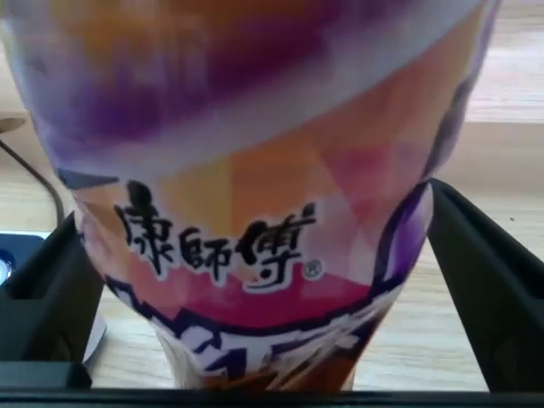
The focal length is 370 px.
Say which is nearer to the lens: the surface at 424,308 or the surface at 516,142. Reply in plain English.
Looking at the surface at 424,308 and the surface at 516,142, the camera sits closer to the surface at 424,308.
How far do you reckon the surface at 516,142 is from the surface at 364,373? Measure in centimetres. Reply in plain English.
In the real scene, the surface at 516,142 and the surface at 364,373 are separated by 28.8 cm, point to point.
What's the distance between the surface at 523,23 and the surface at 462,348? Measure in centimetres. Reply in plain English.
The actual distance between the surface at 523,23 and the surface at 462,348 is close to 30.0 cm.
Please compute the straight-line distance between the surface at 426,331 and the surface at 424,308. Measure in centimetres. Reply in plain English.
The distance of the surface at 426,331 from the surface at 424,308 is about 1.5 cm.
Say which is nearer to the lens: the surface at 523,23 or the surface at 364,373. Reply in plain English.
Looking at the surface at 523,23 and the surface at 364,373, the camera sits closer to the surface at 364,373.
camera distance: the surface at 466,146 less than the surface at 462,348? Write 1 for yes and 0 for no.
0
